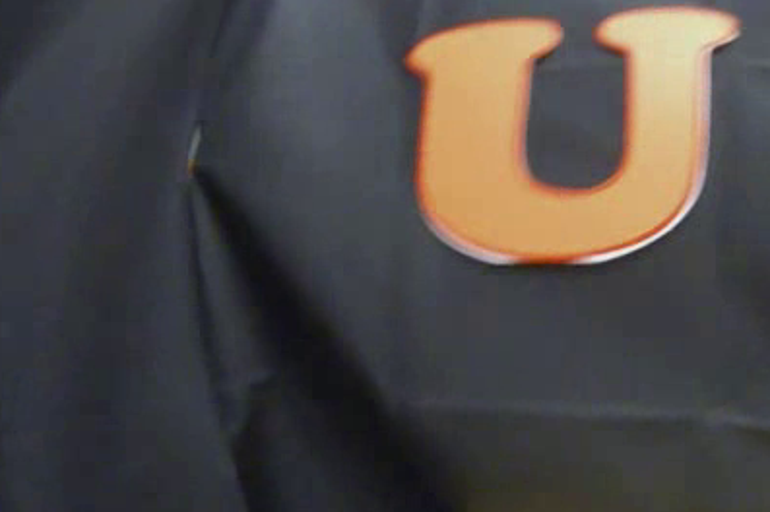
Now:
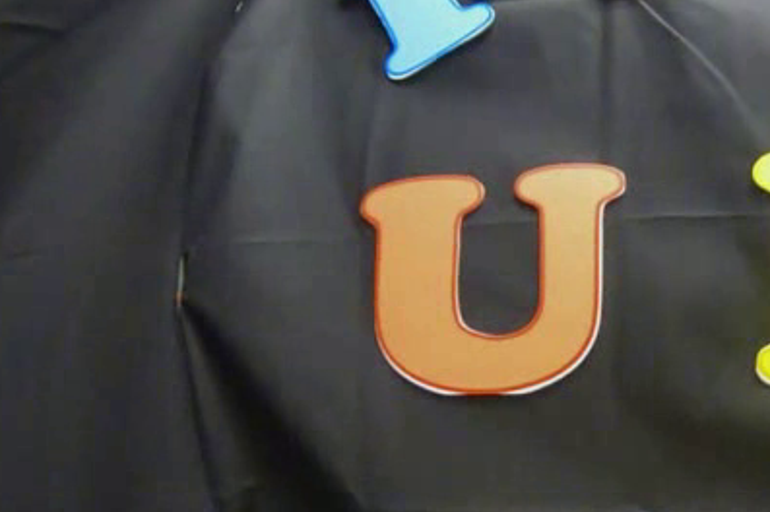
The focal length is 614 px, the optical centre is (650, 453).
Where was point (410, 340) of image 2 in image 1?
[461, 198]
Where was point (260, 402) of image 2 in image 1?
[278, 280]
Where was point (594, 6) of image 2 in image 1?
out of view
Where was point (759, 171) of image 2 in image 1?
out of view
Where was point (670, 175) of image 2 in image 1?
out of view
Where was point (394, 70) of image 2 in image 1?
out of view
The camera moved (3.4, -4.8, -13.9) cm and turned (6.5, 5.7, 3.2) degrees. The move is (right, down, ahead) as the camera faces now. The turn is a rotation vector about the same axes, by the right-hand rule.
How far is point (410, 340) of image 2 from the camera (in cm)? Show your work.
Same point in image 1: (461, 198)
Lens distortion: too large to triangulate
Estimated depth ~ 63.6 cm
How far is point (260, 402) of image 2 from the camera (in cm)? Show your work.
Same point in image 1: (278, 280)
Lens distortion: too large to triangulate
Estimated depth ~ 63.4 cm
